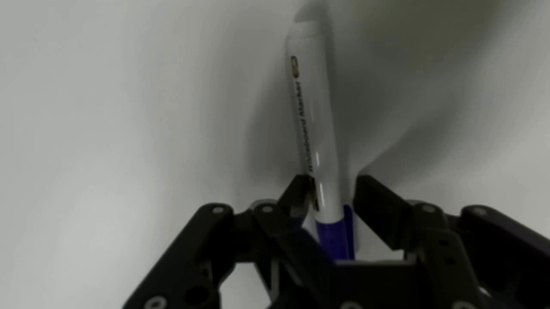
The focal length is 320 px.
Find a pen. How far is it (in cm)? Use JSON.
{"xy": [306, 57], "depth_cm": 13.3}
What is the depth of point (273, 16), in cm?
13.5
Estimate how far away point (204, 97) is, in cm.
14.6
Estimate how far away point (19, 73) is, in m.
0.137
